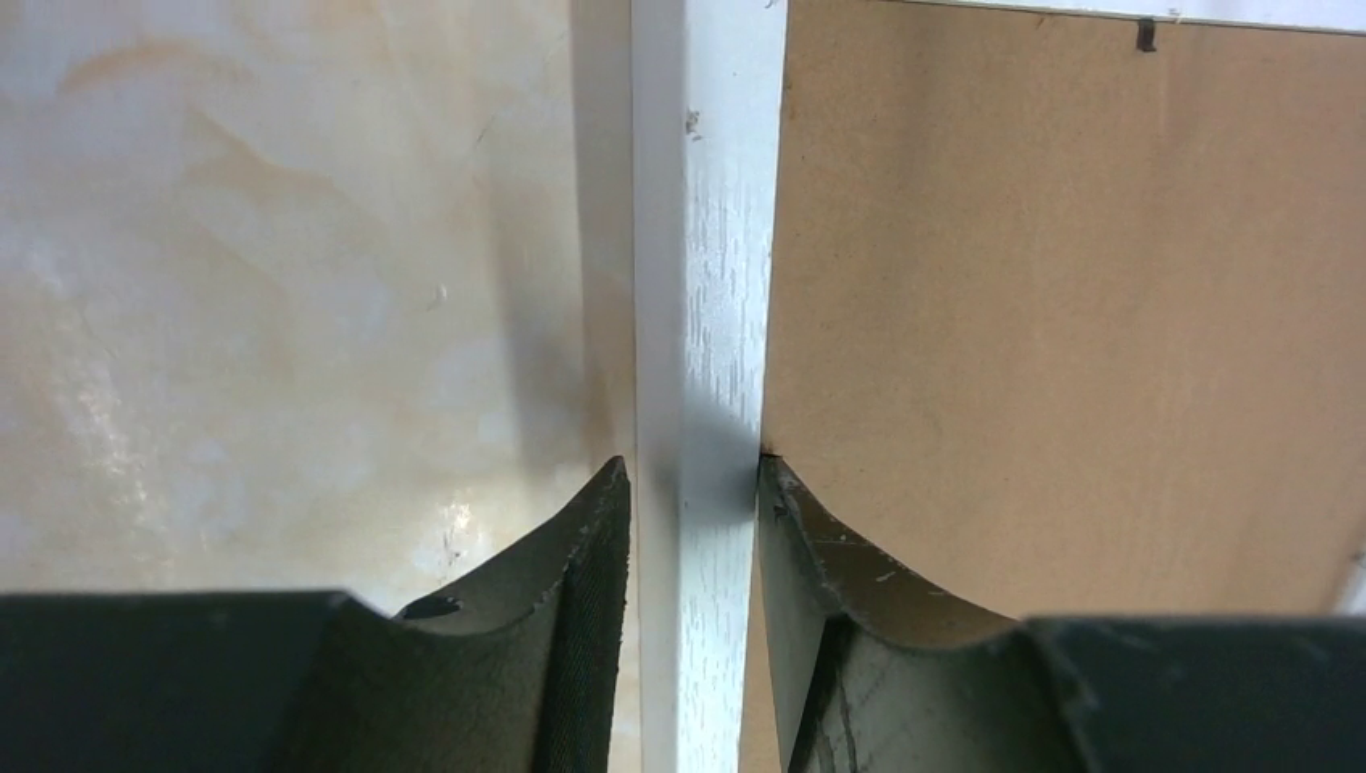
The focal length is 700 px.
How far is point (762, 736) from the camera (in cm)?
18.9
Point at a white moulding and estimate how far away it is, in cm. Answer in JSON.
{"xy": [704, 41], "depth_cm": 11.0}
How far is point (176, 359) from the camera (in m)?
0.12
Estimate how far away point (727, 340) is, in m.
0.13
